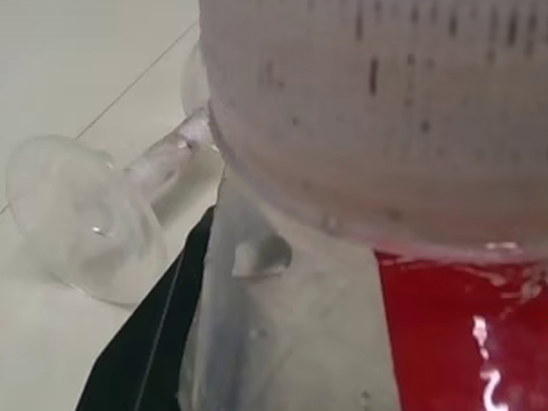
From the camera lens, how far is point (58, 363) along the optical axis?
24.4cm

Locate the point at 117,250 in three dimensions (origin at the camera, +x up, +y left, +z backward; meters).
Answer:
(-0.016, 0.058, -0.279)

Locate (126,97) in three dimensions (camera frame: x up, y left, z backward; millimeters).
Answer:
(59, 79, -392)

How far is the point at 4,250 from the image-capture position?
28.9 cm

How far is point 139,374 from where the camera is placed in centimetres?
7.1

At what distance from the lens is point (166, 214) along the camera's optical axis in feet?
0.98

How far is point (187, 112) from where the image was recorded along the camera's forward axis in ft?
1.21

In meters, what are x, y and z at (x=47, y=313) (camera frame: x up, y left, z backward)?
(-0.037, 0.079, -0.262)

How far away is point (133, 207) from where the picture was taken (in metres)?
0.27

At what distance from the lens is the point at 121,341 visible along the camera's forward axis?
7.4 centimetres

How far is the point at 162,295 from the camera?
76mm

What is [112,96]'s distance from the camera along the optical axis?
0.39 metres
